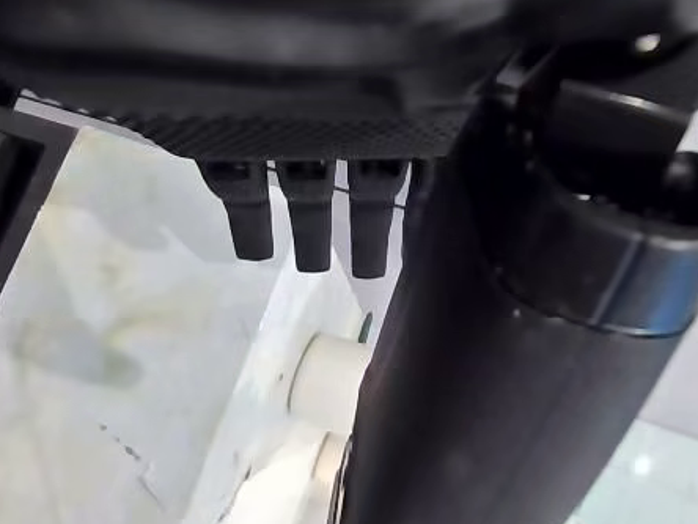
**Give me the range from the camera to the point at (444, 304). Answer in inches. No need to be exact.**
2

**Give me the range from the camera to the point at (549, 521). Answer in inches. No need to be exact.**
2

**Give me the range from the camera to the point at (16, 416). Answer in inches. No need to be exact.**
10

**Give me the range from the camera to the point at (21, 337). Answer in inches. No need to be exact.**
11

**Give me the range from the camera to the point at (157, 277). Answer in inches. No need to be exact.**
11

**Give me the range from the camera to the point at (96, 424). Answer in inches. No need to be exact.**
10

